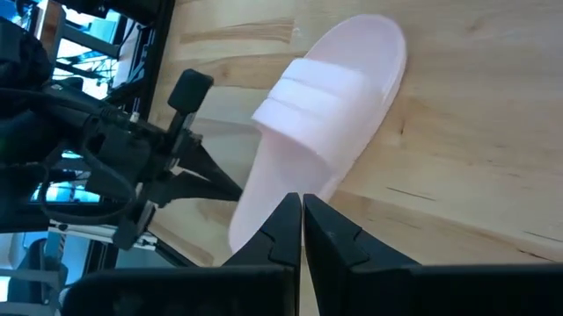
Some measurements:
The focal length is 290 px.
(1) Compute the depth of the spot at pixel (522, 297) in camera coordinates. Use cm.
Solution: The spot at pixel (522, 297) sits about 3.6 centimeters away.
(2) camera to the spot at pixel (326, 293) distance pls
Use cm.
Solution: 7.6 centimeters, roughly.
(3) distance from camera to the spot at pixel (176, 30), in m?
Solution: About 0.475 meters from the camera.
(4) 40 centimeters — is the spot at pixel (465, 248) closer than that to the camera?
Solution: Yes.
